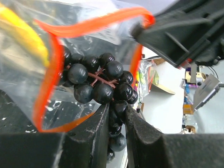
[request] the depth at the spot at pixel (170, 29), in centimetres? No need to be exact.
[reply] 16 centimetres.
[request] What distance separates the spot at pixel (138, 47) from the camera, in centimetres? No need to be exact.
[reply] 17 centimetres.
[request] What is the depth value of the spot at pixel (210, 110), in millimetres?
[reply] 2645 millimetres.
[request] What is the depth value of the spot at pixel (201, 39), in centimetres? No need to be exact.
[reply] 18 centimetres.
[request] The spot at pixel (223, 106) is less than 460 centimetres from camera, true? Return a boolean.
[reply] True
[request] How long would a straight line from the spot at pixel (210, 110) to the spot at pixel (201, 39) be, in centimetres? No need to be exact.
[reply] 304 centimetres.
